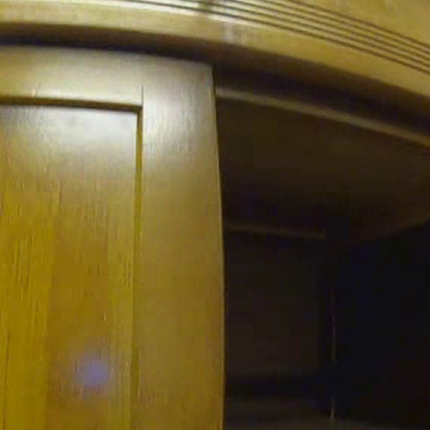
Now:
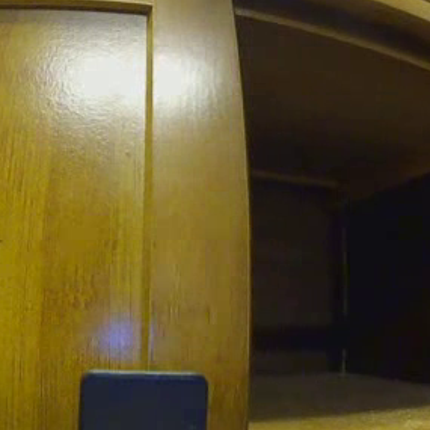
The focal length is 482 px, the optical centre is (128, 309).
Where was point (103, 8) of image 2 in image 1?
[96, 106]
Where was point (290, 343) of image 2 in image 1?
[279, 391]
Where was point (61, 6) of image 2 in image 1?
[56, 104]
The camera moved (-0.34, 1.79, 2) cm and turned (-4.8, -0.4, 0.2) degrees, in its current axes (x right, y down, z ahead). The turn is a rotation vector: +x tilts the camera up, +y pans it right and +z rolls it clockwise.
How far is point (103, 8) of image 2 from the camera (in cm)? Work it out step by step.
Match in image 1: (96, 106)
Lens distortion: too large to triangulate
Depth by eye: about 14.7 cm
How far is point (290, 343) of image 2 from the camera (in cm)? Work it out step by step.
Match in image 1: (279, 391)
Lens distortion: too large to triangulate
Depth by eye: about 52.7 cm
